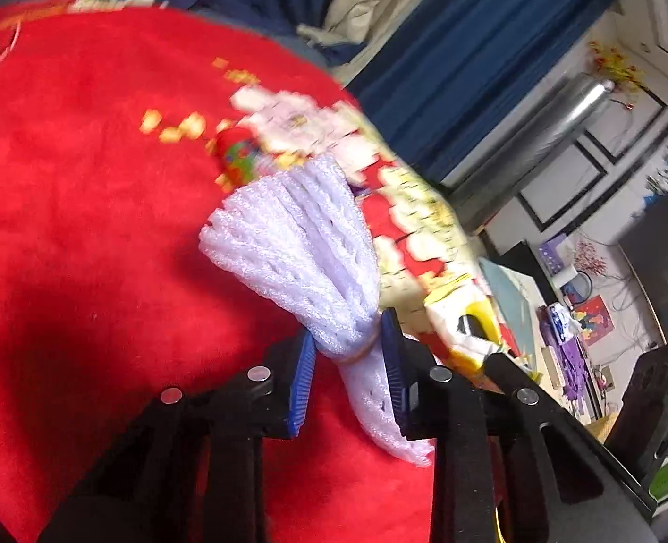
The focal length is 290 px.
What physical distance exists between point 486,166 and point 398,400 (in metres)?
2.452

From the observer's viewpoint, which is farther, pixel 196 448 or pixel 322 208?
pixel 322 208

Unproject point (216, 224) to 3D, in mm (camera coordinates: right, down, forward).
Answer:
(-45, -17, 103)

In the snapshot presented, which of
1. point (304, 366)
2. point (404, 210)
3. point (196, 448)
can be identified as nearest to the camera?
point (196, 448)

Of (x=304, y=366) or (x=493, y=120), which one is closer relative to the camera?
(x=304, y=366)

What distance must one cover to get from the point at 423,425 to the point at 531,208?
258.8cm

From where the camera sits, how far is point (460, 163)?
6.904 ft

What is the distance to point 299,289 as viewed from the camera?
0.344ft

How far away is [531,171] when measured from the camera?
1.783 meters

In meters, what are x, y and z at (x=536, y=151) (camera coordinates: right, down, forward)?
(1.534, -0.887, 1.667)

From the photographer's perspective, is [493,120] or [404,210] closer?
[404,210]

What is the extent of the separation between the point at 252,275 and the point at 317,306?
2.6 cm

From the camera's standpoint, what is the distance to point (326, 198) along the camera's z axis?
0.110 metres

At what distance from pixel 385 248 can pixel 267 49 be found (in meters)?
0.384

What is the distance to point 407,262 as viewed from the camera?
260 millimetres

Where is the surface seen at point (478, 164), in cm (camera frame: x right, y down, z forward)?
(123.0, -89.9, 214.1)

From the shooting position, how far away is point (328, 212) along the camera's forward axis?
0.110 meters

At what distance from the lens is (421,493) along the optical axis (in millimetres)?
120

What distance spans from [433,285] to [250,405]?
228 mm

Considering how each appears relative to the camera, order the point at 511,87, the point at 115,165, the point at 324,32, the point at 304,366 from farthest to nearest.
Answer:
the point at 511,87, the point at 324,32, the point at 115,165, the point at 304,366

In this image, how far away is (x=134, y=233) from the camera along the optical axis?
116mm

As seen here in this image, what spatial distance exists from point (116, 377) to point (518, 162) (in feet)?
7.946

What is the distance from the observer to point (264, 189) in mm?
108
